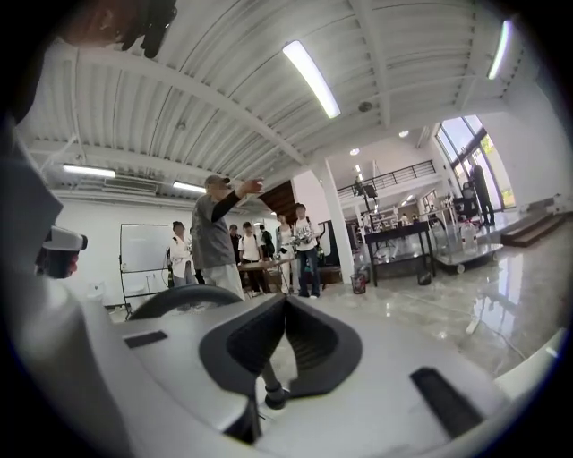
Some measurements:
Along the camera's viewing axis, point (234, 166) is 2.9 m out.
Of point (333, 291) and point (194, 193), the more distant from the viewpoint is point (194, 193).
Along the optical axis, point (299, 164) is offset behind point (193, 160) by 0.8 m.
The 3D distance between point (193, 274) and point (299, 164) comes to 3.2 m.
Point (314, 200) sits 4.0 m from the camera.
In this image, the depth of point (193, 274) is roughly 2.0 m.
